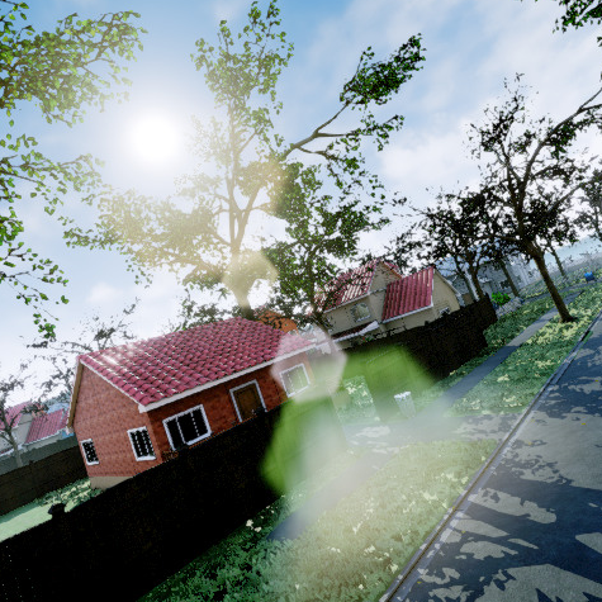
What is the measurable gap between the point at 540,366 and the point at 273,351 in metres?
12.0

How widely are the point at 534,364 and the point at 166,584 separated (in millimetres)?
16179

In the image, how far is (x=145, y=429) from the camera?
1631 centimetres

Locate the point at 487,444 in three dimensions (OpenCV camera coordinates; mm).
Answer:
(4959, 3859, 11084)

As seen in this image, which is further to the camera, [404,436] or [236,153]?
[236,153]

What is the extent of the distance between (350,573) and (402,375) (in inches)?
452

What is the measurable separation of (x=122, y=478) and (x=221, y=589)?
13.4m

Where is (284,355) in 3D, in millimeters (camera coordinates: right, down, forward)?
(-917, 2909, 21298)

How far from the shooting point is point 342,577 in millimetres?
6942

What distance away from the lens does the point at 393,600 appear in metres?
6.30

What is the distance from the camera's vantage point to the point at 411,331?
2822cm

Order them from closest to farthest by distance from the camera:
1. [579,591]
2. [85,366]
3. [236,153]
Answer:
[579,591] → [85,366] → [236,153]

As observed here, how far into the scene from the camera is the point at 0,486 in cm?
2427

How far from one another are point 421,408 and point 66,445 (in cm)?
5153

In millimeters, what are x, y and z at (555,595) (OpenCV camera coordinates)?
(3350, 3896, 5451)

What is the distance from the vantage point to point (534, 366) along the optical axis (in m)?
17.5

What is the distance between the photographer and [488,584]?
5996mm

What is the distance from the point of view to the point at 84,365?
1971 centimetres

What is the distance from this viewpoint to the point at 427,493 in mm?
9090

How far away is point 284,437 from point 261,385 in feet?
26.7

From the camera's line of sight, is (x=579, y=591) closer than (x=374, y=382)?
Yes

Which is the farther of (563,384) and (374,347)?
(374,347)

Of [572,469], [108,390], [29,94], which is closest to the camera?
[572,469]
